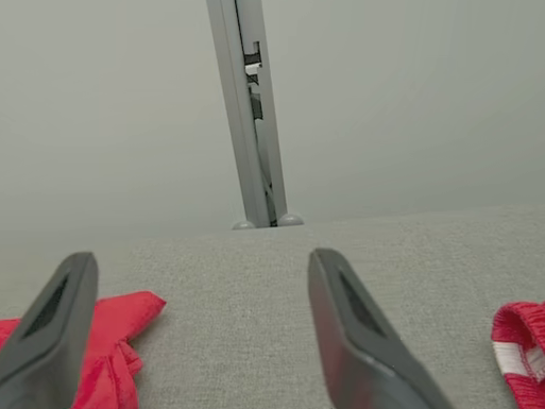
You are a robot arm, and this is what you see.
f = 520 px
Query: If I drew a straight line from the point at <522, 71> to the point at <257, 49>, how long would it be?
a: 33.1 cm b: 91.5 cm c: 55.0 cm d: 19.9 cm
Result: a: 33.1 cm
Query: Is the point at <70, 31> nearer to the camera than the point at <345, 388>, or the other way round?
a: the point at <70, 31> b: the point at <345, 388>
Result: b: the point at <345, 388>
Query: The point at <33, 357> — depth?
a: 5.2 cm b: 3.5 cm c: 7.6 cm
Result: c: 7.6 cm
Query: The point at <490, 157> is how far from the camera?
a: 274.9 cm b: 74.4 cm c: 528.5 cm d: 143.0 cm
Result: b: 74.4 cm
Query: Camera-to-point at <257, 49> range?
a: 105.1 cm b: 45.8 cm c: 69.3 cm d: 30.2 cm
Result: c: 69.3 cm
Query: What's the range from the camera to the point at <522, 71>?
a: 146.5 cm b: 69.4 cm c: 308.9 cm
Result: b: 69.4 cm
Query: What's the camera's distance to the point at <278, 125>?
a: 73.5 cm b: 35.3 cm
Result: a: 73.5 cm
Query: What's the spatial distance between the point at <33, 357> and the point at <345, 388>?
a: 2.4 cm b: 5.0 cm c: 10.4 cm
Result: b: 5.0 cm
